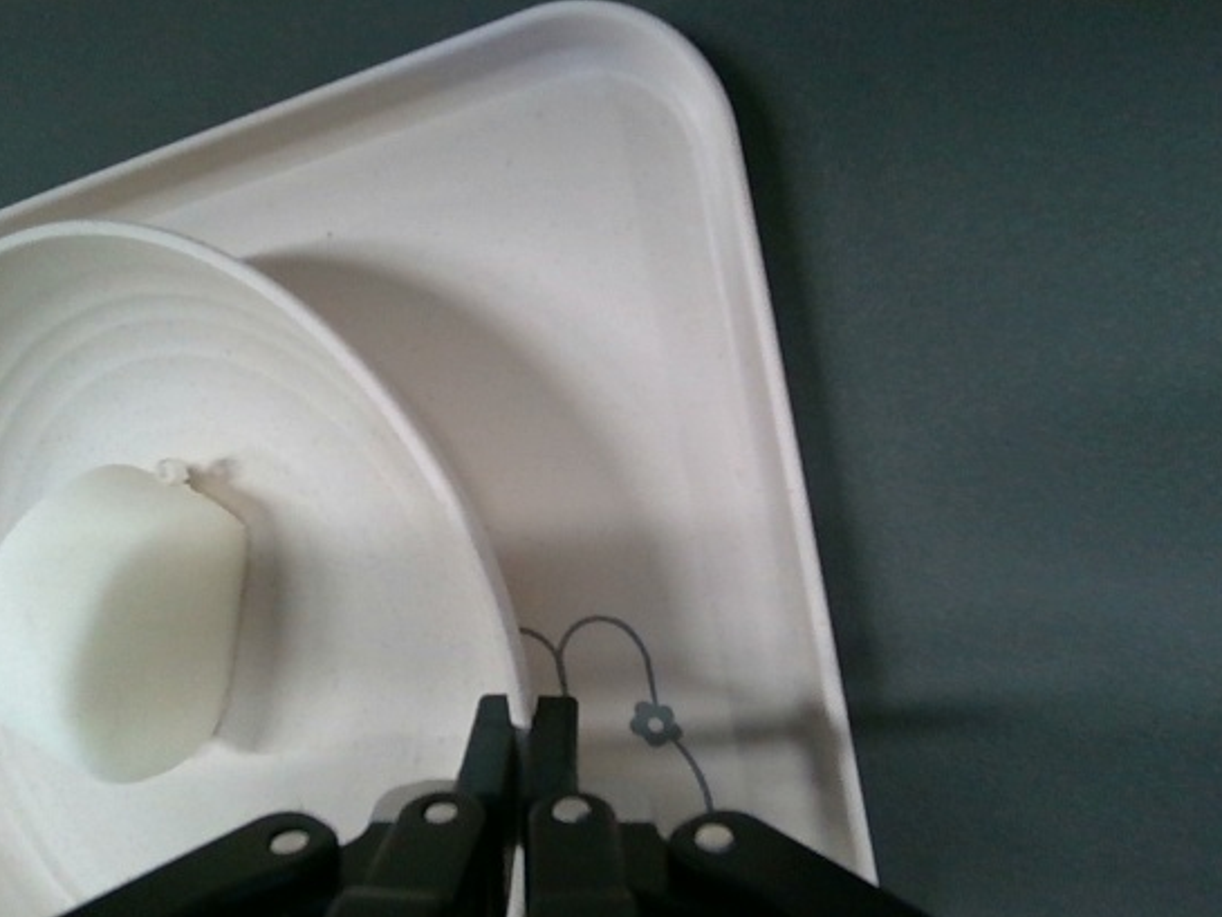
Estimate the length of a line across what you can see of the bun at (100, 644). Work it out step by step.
Real span ≈ 5.5 cm
Edges: (85, 770), (123, 465)
Span in the image = √((123 - 85)² + (770 - 465)²) = 307 px
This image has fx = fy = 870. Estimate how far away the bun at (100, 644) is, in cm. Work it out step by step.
Distance from the camera = focal length · real span / span in the image = 870 · 5.5 / 307 = 15.6 cm
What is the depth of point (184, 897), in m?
0.101
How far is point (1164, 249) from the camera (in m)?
0.150
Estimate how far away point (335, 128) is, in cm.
19.5
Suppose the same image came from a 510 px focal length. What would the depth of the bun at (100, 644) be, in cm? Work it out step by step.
Distance from the camera = focal length · real span / span in the image = 510 · 5.5 / 307 = 9.1 cm
